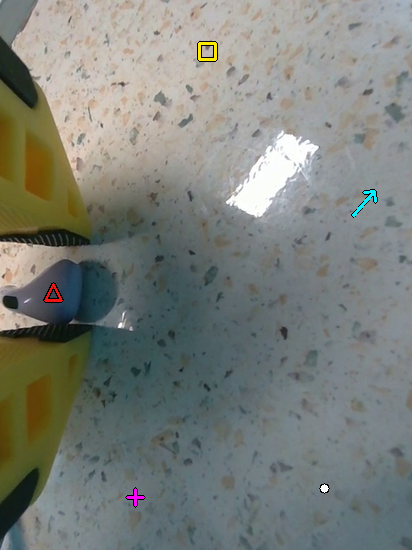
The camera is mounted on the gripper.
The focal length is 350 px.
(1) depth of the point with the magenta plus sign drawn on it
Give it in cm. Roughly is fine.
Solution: 8
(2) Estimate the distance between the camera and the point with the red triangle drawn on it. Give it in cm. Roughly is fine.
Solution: 8
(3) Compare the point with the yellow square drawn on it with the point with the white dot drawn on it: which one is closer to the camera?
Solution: point with the white dot drawn on it
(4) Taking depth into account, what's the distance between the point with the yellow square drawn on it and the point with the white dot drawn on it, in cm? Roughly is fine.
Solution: 10
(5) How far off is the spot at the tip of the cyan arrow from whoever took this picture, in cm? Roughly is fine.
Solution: 7
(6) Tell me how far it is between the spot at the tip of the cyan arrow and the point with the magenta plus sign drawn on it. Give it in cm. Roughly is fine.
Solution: 8
